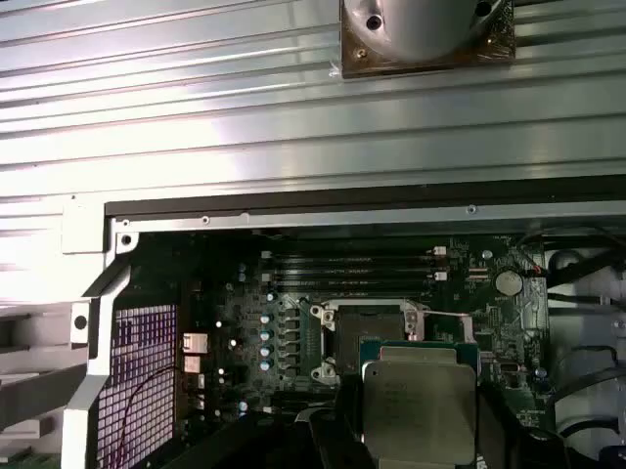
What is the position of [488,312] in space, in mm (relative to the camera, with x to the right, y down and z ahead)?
(144, 57, 313)

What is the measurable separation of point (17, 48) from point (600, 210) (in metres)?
0.614

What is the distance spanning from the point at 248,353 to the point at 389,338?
4.96 inches

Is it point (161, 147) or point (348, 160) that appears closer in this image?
point (348, 160)

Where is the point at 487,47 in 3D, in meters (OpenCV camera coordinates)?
(0.157, -0.174, 0.342)

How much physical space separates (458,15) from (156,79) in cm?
31.0

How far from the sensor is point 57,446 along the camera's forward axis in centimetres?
38.1

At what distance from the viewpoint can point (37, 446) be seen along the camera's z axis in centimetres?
38.6

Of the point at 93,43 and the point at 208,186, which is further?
the point at 93,43

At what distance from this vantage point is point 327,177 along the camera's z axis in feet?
1.213

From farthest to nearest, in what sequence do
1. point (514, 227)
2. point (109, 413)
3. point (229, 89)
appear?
point (229, 89) > point (514, 227) > point (109, 413)

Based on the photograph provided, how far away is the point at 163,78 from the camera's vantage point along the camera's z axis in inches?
16.50

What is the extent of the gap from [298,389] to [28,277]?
33.1 cm

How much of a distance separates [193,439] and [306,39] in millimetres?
391

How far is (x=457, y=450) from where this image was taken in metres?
0.141

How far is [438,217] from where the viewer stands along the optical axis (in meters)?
0.186

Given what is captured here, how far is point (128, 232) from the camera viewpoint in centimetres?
21.9

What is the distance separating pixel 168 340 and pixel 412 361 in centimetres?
23.3

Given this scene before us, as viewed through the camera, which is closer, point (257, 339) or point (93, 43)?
point (257, 339)

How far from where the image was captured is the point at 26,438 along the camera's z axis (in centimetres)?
38.2

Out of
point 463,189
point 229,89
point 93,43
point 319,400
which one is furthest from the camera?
point 93,43

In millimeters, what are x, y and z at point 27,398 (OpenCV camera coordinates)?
(-217, 120, 294)

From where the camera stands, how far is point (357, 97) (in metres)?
0.372
